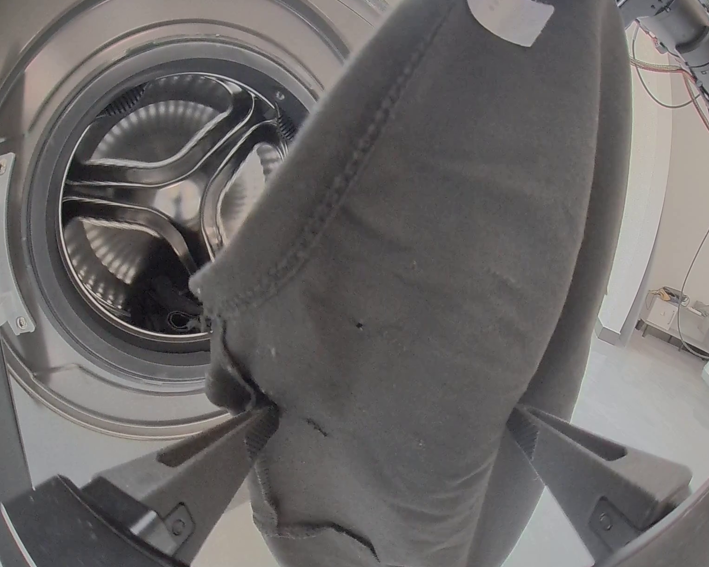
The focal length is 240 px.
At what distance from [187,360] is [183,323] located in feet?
0.20

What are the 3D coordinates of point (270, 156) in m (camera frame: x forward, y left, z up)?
(0.491, 0.191, 0.277)

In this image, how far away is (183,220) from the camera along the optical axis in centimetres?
37.5

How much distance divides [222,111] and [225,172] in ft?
0.40

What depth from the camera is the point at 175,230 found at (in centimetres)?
37.2

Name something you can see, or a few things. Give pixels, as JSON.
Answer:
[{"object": "hanging cloth", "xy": [424, 255]}]

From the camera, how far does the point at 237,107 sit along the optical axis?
384mm

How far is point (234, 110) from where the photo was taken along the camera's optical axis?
382mm

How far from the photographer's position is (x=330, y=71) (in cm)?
20.2

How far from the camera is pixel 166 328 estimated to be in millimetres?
256

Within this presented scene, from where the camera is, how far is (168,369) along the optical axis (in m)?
0.20

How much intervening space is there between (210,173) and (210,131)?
0.259 ft

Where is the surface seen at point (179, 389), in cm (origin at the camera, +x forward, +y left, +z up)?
(20.8, 18.1, -10.6)

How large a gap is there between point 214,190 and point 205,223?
61 millimetres

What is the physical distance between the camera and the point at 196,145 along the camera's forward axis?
13.79 inches
